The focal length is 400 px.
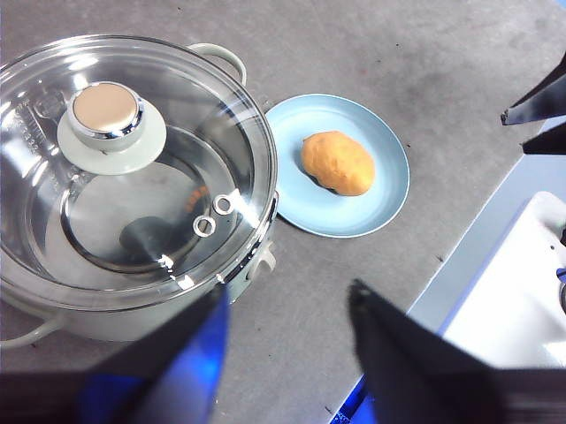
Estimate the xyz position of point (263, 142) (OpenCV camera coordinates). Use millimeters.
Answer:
(-23, -62, 354)

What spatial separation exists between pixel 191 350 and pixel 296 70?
529 mm

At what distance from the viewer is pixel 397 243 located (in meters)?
0.484

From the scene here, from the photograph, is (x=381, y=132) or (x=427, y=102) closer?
(x=381, y=132)

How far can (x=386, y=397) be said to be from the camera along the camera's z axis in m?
0.098

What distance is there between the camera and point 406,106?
581mm

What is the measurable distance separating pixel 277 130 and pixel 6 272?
332 millimetres

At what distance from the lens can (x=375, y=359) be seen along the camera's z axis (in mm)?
104

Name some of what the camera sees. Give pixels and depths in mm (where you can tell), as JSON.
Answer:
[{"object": "plate", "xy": [390, 168], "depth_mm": 518}, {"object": "lid", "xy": [132, 177]}, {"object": "potato", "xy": [337, 162], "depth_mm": 447}]

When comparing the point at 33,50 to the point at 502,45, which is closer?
the point at 33,50

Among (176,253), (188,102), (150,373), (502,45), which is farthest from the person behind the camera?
(502,45)

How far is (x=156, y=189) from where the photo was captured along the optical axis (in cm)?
37.1

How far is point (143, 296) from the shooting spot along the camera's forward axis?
0.274 meters

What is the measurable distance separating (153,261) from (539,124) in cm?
59.6

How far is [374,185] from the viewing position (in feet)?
1.666

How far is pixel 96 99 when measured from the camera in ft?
0.867

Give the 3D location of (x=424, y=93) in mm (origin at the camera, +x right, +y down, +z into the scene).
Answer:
(201, -177, 598)

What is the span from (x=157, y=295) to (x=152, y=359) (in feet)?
0.672
